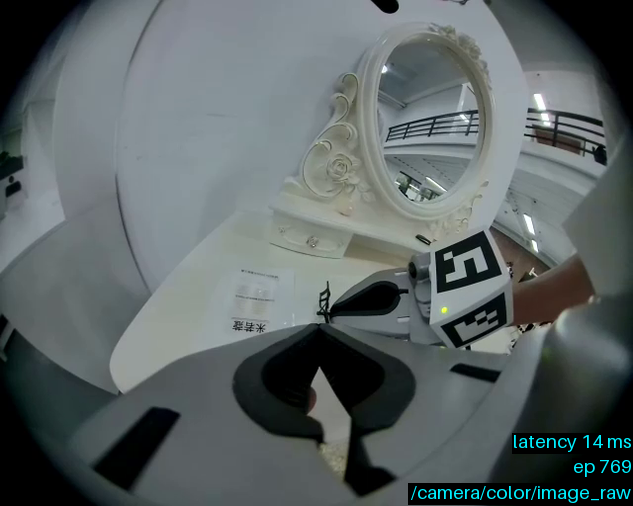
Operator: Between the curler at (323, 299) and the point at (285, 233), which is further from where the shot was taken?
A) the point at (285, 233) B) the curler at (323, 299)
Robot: A) the point at (285, 233)
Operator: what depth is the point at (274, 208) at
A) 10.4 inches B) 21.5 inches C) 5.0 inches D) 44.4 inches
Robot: A) 10.4 inches
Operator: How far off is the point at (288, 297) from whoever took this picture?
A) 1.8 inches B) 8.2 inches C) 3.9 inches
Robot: B) 8.2 inches
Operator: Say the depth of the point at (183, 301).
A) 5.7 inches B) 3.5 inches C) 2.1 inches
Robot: A) 5.7 inches
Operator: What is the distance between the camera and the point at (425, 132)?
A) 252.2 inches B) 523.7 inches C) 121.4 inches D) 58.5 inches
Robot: C) 121.4 inches
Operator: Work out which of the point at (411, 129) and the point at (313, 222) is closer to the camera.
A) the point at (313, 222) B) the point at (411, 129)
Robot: A) the point at (313, 222)
